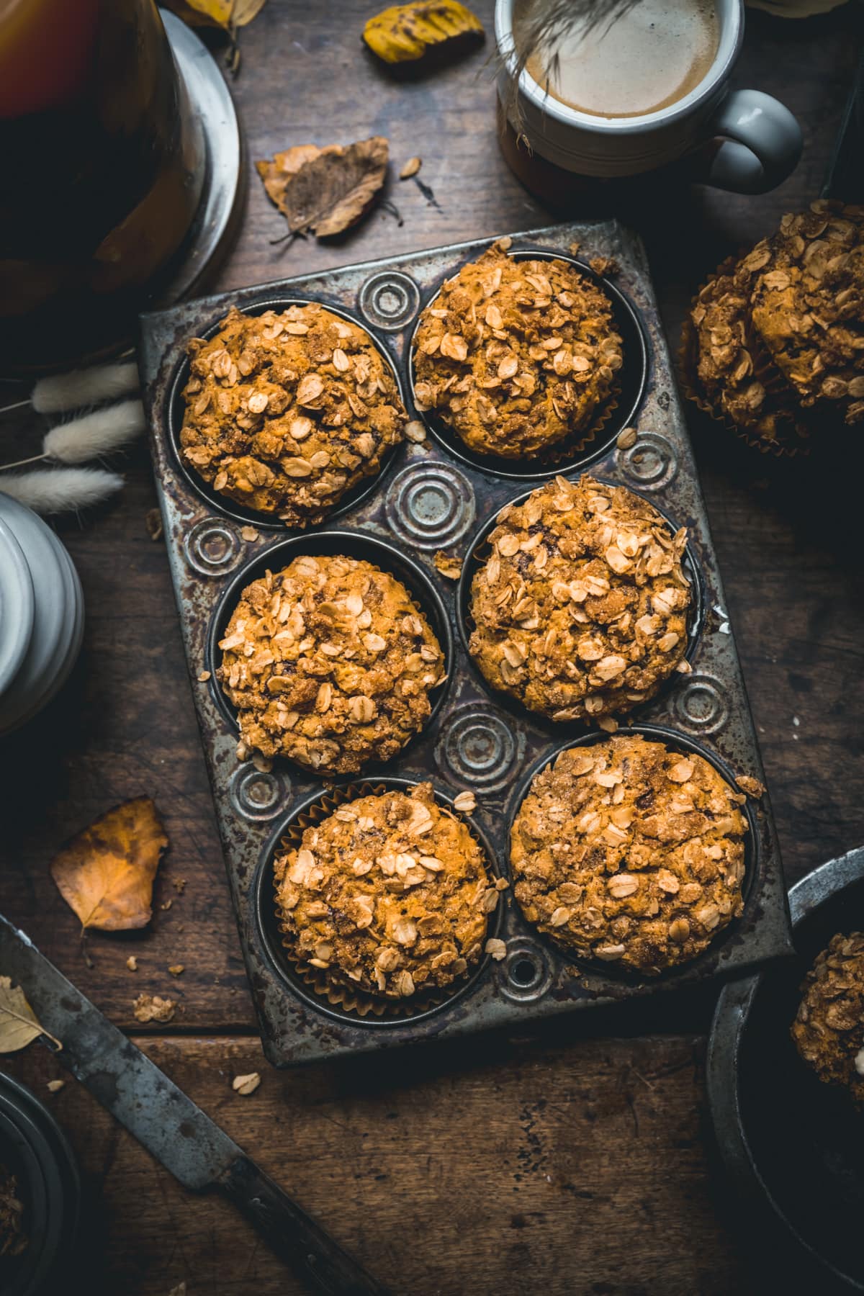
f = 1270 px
Is the dried brown leaf at (x=325, y=184) set back farther from the camera than the pumpkin muffin at (x=580, y=600)?
Yes.

Quick one: depth of the vintage metal muffin tin at (x=464, y=708)?
The distance from the camera to the vintage metal muffin tin at (x=464, y=708) is 40.8 cm.

I'd like the distance from the camera to the spot at (x=521, y=849).
The distance between the camera and the spot at (x=521, y=849) comes out to 39.5 cm.

So how far is the vintage metal muffin tin at (x=464, y=708) from the dried brown leaf at (x=325, y=184)?
Measured point to point, the vintage metal muffin tin at (x=464, y=708) and the dried brown leaf at (x=325, y=184) are 19.3 cm apart.

Depth reading at the spot at (x=592, y=381)?
The depth at the spot at (x=592, y=381) is 40.2 cm.

